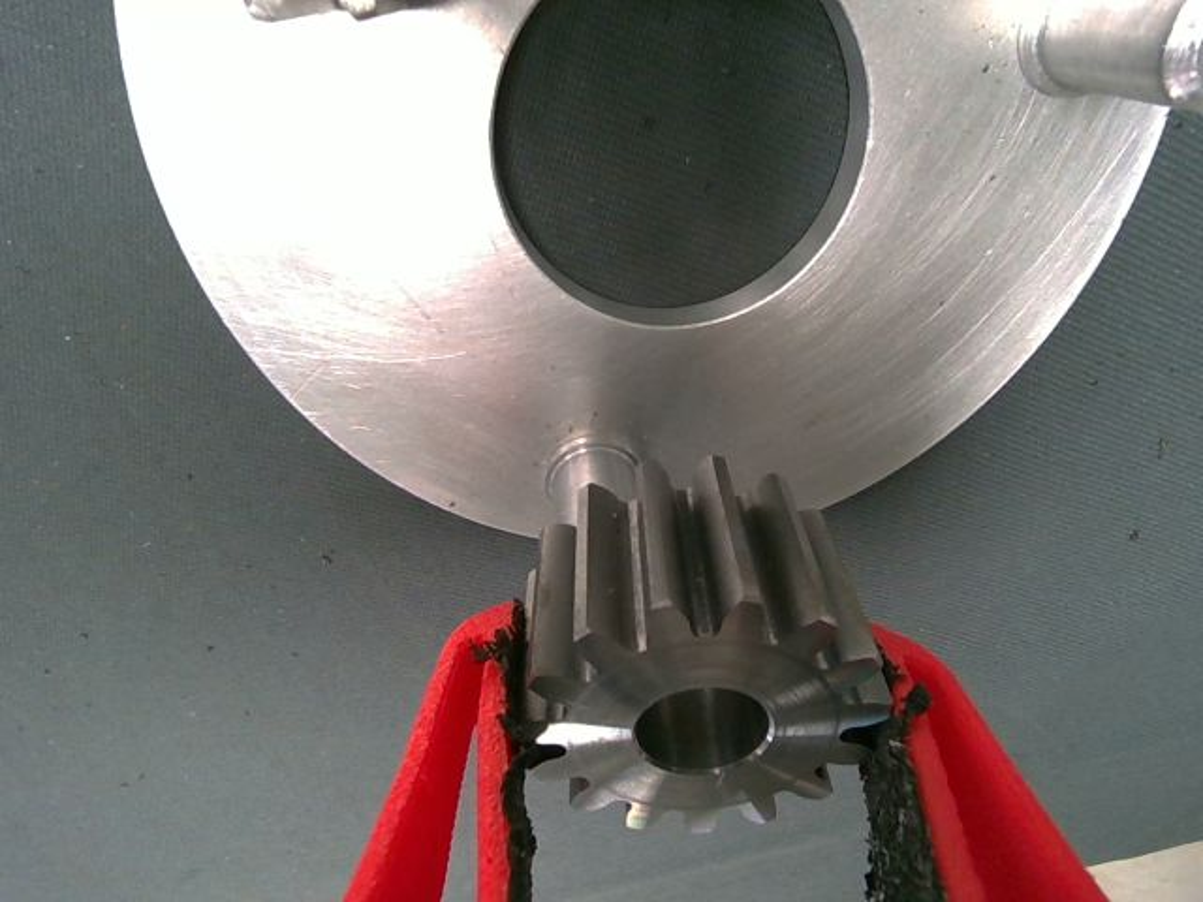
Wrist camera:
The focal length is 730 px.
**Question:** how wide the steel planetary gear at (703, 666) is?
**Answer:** 0.036 meters

